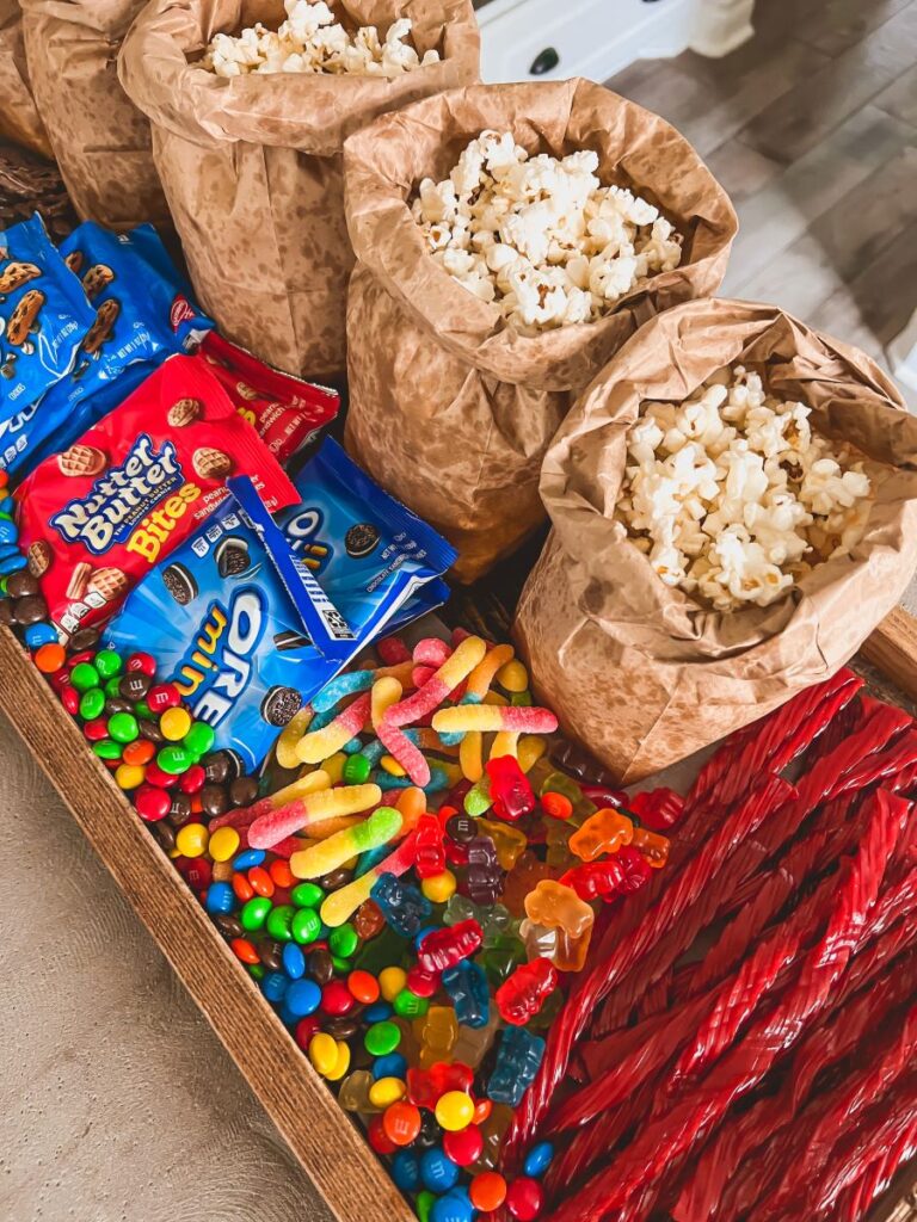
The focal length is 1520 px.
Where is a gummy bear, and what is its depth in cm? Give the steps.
Location: (562, 920)
Edges: (543, 878), (580, 968)
Size in pixels = √((580 − 543)² + (968 − 878)²) = 97 px
Physical size ≈ 3.1 cm
Distance from the camera = focal length × physical size ÷ size in pixels = 1520 × 3.1 ÷ 97 = 48.6 cm
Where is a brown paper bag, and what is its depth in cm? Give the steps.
Location: (459, 345)
Edges: (411, 506), (588, 81)
Size in pixels = √((588 − 411)² + (506 − 81)²) = 460 px
Physical size ≈ 15.2 cm
Distance from the camera = focal length × physical size ÷ size in pixels = 1520 × 15.2 ÷ 460 = 50.2 cm
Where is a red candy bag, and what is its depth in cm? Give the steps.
Location: (139, 491)
Edges: (41, 580), (232, 402)
Size in pixels = √((232 − 41)² + (580 − 402)²) = 261 px
Physical size ≈ 9.8 cm
Distance from the camera = focal length × physical size ÷ size in pixels = 1520 × 9.8 ÷ 261 = 57.1 cm
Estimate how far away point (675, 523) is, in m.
0.46
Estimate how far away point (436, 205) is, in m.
0.50
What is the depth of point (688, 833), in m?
0.51
